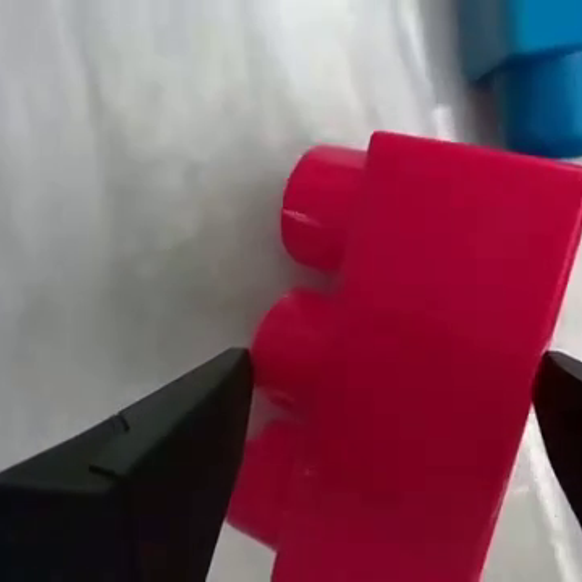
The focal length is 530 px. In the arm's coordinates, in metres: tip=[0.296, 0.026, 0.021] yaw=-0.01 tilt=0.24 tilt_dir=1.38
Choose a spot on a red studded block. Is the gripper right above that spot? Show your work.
Red studded block: pixel (413, 341)
Where the gripper would land: (394, 381)
Offset right in the image: about 0.002 m
Offset up in the image: about 0.011 m
Image right, in the arm's axes = (cos(yaw), sin(yaw)) = (cos(-0.01), sin(-0.01)) = (1.000, -0.010)
Image up, in the arm's axes = (-sin(yaw), cos(yaw)) = (0.010, 1.000)
Move = offset right * image right + offset up * image up = 0.002 * (1.000, -0.010) + 0.011 * (0.010, 1.000) = (0.002, 0.011) m
Goal = tip + move = (0.296, 0.026) + (0.002, 0.011) = (0.298, 0.037) m
Distance to move = sqrt(0.002^2 + 0.011^2) = 0.011 m
Lined up (within 0.02 m)? 0.011 < 0.02, so yes
